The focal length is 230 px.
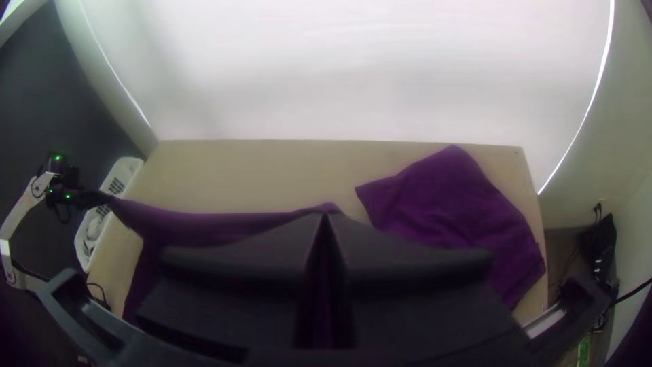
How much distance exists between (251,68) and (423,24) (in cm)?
45.5

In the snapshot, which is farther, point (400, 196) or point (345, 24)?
point (345, 24)

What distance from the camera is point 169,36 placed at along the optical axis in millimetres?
543

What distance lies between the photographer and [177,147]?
72.8 cm

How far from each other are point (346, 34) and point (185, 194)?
0.577 m

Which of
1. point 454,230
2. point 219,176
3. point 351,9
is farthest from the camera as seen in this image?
point 219,176

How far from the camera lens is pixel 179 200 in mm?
539

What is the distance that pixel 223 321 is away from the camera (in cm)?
3.0

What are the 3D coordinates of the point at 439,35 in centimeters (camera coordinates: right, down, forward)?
(23.7, -25.3, 40.0)

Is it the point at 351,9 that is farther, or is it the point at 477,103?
the point at 477,103

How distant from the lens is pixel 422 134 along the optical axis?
2.040 feet

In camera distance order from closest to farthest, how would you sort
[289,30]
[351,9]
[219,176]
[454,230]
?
[454,230], [351,9], [289,30], [219,176]

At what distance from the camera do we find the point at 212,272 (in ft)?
0.120

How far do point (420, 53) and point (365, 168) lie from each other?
0.283 m

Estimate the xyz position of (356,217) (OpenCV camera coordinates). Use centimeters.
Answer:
(5.3, 10.9, 39.9)

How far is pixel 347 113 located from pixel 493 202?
444 mm

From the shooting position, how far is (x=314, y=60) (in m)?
0.537

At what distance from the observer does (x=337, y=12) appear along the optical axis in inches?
16.78

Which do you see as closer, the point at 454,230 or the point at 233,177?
the point at 454,230

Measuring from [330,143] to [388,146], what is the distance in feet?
0.438

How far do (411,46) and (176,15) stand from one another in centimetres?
64.1

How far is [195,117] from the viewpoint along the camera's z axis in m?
0.840

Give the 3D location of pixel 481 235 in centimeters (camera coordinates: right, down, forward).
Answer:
(22.8, 11.7, 27.4)
